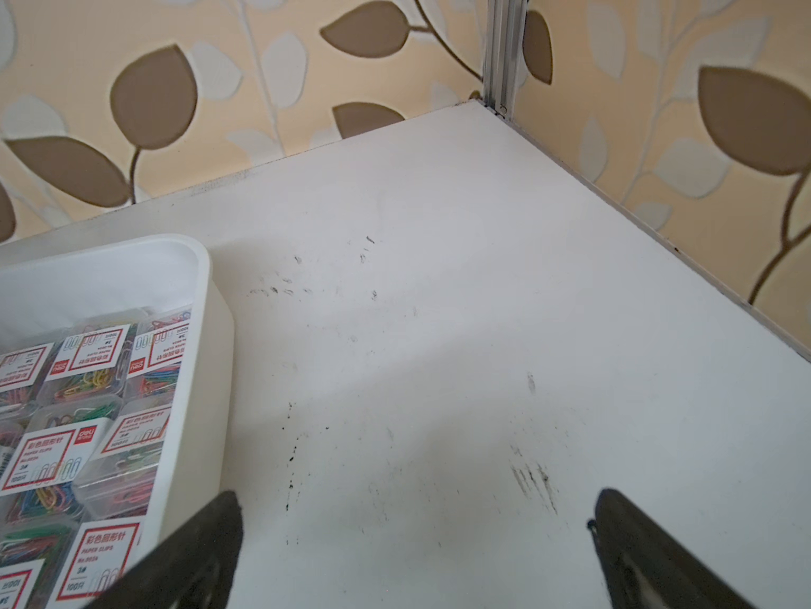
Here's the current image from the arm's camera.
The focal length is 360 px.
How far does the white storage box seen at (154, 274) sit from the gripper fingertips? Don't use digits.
Twenty-nine centimetres

